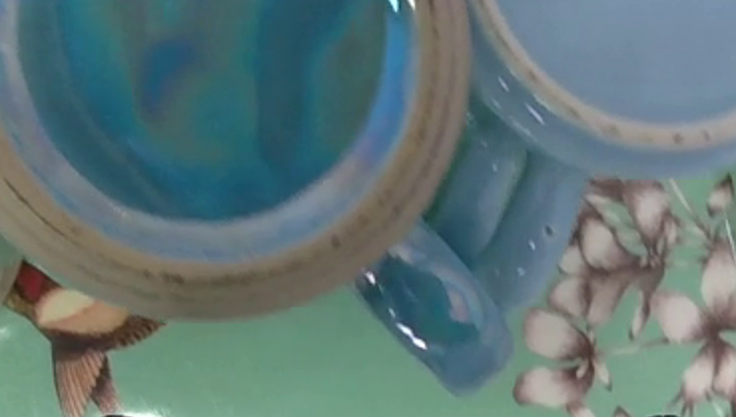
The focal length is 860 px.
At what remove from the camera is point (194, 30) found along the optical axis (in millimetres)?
132

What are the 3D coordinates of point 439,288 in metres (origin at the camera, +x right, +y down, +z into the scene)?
(0.013, 0.015, 0.159)

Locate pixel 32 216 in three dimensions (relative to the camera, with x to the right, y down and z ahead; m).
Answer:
(-0.050, 0.002, 0.130)

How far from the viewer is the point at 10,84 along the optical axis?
0.418 feet

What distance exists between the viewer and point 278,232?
132 millimetres

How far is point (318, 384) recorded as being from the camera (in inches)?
9.91

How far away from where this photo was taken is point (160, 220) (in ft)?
0.427

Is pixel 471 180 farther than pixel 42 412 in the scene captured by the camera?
No

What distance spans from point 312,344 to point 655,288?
10.9cm

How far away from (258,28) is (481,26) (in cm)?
5.1

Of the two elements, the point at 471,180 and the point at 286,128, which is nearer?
the point at 286,128

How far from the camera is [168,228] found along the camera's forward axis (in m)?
0.130

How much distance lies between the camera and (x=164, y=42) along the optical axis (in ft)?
0.431

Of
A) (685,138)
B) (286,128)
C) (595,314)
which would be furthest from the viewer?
(595,314)

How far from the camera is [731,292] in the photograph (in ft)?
0.885

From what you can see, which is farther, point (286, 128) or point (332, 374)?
point (332, 374)

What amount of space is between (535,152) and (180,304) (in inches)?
3.35

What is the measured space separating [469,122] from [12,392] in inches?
5.94

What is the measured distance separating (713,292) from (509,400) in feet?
0.245

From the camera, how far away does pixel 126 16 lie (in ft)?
0.427

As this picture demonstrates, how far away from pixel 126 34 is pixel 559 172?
3.68 inches

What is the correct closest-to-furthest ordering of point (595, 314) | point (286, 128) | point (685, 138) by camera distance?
point (286, 128) < point (685, 138) < point (595, 314)

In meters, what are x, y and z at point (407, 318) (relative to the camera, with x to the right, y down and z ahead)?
(0.008, 0.021, 0.159)
